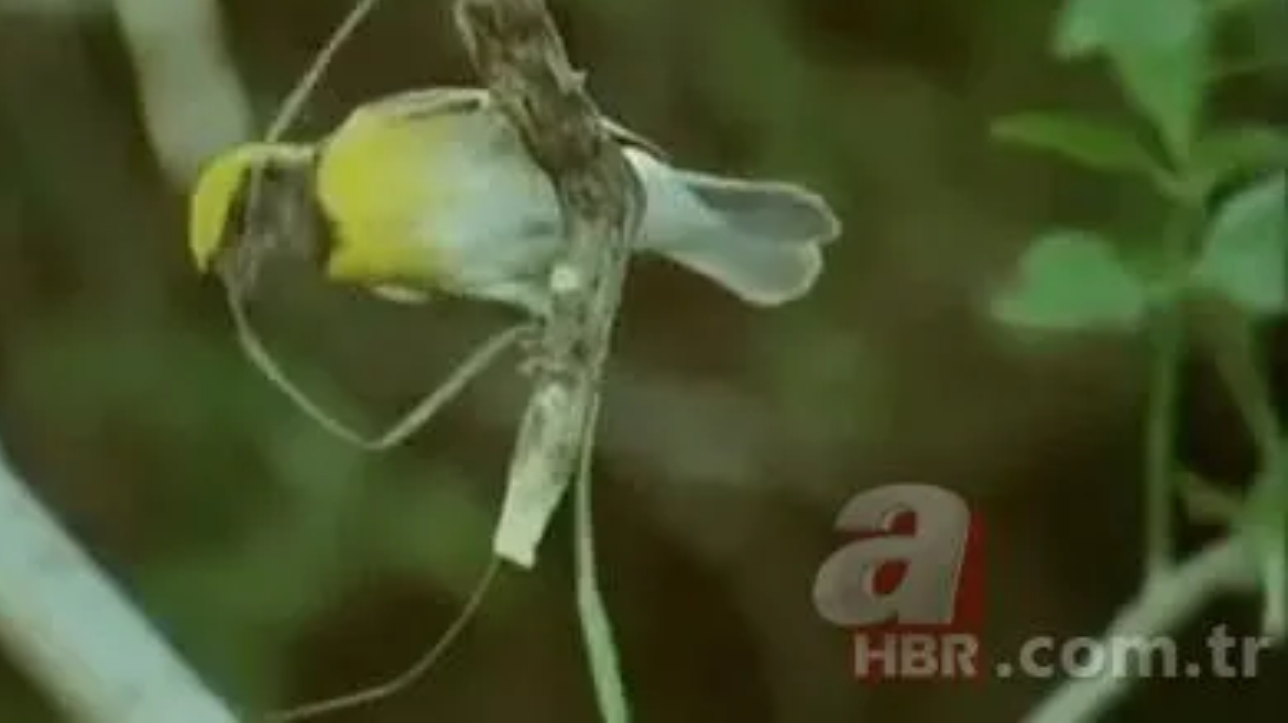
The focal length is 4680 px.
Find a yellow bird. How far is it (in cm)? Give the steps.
Pixel: (487, 209)
Endpoints: (196, 189), (837, 236)
Span in pixels = √((837 − 196)² + (236 − 189)²) = 643 px
True span ≈ 13.7 cm
Distance from the camera = focal length × true span ÷ span in pixels = 4680 × 13.7 ÷ 643 = 99.7 cm
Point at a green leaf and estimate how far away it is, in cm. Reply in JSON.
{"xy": [1141, 34], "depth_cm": 102.7}
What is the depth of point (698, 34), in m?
1.421
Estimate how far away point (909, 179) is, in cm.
136.7
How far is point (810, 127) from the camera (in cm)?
139.0
